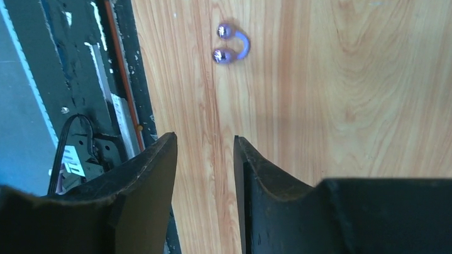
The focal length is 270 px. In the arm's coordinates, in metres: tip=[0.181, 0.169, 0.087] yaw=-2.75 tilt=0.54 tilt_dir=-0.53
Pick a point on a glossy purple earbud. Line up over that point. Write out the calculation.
Glossy purple earbud: pixel (226, 55)
Where the gripper would land: (242, 89)
Error right in the image ≈ -0.013 m
Error up in the image ≈ 0.026 m
Image right, in the arm's axes = (cos(yaw), sin(yaw)) = (cos(-2.75), sin(-2.75)) = (-0.924, -0.382)
Image up, in the arm's axes = (-sin(yaw), cos(yaw)) = (0.382, -0.924)
Move = error right × image right + error up × image up = -0.013 × (-0.924, -0.382) + 0.026 × (0.382, -0.924) = (0.022, -0.019) m
Goal = tip + move = (0.181, 0.169) + (0.022, -0.019) = (0.203, 0.150) m
Distance to move = √(0.022² + (-0.019)²) = 0.029 m
Lined up already (within 0.02 m)? 0.029 ≥ 0.02, so no
